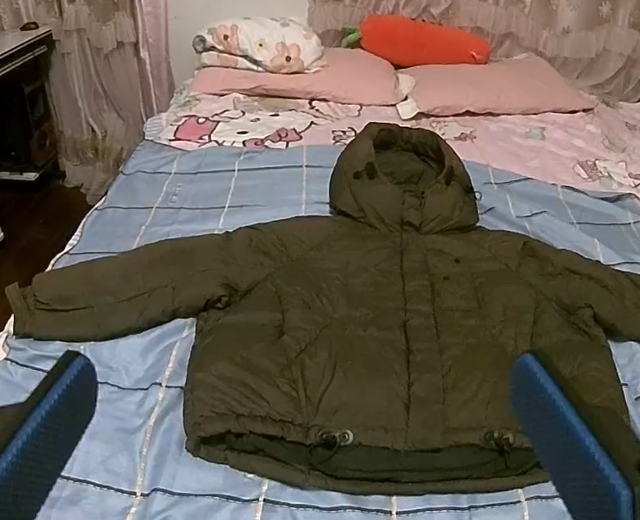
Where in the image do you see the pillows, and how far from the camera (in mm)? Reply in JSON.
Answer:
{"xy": [302, 79], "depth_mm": 1508}

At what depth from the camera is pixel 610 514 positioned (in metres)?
0.067

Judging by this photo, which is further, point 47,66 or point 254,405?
point 47,66

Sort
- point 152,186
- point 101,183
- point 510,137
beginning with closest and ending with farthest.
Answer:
point 152,186 → point 510,137 → point 101,183

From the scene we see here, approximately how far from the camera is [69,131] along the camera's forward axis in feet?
6.389

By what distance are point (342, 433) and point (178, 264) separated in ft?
1.283

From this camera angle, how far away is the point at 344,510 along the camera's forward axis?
52.3cm

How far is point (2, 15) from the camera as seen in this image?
5.549 ft

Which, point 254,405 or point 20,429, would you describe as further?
point 254,405

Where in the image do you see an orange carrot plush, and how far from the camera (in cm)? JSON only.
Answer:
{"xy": [425, 40], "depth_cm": 164.8}

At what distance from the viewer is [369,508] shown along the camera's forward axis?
527 millimetres

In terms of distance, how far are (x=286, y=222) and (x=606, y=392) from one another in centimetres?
61.8

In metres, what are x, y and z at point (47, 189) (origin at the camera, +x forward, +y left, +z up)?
(1.993, 1.214, 0.292)

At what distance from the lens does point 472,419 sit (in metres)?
0.590

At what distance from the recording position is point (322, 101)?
1.528m

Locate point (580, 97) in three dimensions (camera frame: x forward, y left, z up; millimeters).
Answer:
(1559, -940, 558)

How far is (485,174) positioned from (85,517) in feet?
3.525

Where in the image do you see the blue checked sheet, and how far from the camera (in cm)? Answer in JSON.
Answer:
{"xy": [171, 517], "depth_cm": 49.0}

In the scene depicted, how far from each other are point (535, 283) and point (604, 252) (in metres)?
0.249

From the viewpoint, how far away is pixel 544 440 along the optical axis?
0.096 meters
